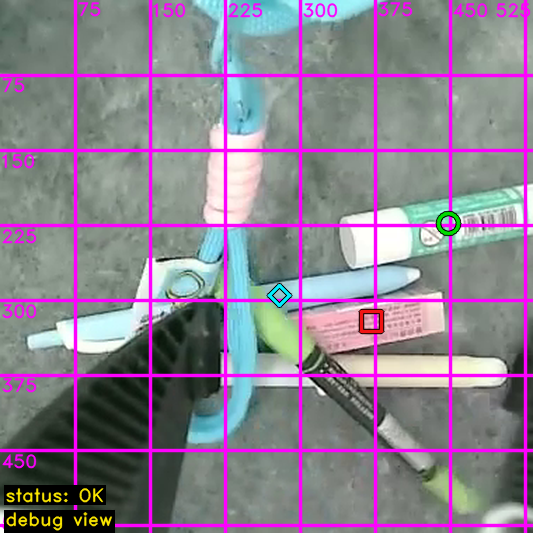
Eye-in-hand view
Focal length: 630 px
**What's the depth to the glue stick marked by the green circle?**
23.6cm.

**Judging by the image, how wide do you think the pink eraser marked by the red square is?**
1.7cm.

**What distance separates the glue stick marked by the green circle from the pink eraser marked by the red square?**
4.7cm.

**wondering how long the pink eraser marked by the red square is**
5.3cm.

